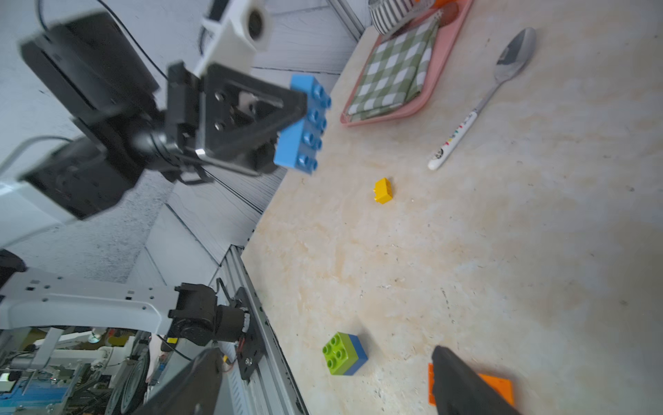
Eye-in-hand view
Where does the blue lego brick at (300, 141) sit, left or right, with respect to the gripper?
1) left
2) right
Answer:
1) left
how far do I still have to push forward to be even with the blue lego brick at (300, 141)
1) 59 millimetres
2) 121 millimetres
Answer:
2) 121 millimetres
